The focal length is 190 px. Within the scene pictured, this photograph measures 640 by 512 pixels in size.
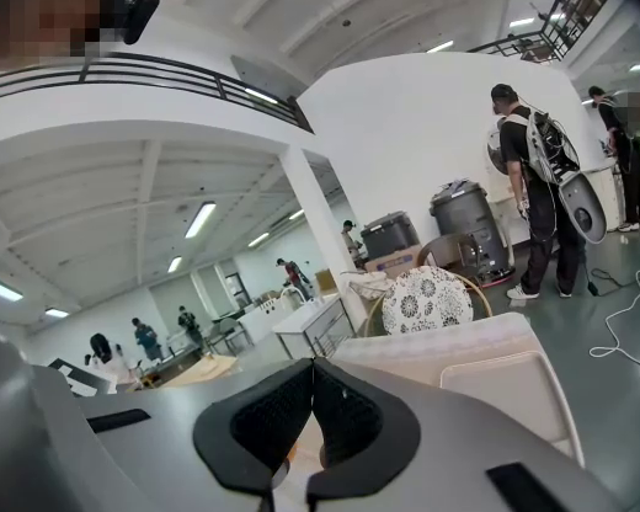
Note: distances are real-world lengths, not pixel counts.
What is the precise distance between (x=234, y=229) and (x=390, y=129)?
3.763 metres

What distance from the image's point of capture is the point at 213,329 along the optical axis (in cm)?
336.2

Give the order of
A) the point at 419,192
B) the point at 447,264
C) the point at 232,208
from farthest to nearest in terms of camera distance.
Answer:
the point at 232,208 → the point at 419,192 → the point at 447,264

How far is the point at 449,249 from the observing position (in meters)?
1.494

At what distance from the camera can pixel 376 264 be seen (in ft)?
6.142

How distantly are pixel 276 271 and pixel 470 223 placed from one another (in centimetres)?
436.5

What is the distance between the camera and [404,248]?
1.865 meters

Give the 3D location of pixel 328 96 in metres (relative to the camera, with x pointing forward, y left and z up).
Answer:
(2.467, -0.152, 2.529)

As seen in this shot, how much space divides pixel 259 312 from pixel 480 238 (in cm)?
406.3

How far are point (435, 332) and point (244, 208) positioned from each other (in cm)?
366.9

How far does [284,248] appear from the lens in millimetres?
5121

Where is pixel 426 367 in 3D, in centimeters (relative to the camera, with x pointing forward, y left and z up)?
(38.5, -27.0, -27.4)

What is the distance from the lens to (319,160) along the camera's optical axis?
8.999 ft

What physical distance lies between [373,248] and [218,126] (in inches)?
75.51

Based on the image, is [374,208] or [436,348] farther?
[374,208]

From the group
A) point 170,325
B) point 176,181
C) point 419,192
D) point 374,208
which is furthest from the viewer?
point 170,325

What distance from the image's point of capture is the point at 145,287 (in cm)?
367.4

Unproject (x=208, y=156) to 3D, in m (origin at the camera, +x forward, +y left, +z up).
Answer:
(1.807, 1.260, 1.161)

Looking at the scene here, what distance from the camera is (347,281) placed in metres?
1.469

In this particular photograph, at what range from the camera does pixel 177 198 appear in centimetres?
203.3

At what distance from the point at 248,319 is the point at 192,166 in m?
3.058

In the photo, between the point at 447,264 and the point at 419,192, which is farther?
the point at 419,192

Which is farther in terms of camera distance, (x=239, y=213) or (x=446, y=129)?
(x=239, y=213)
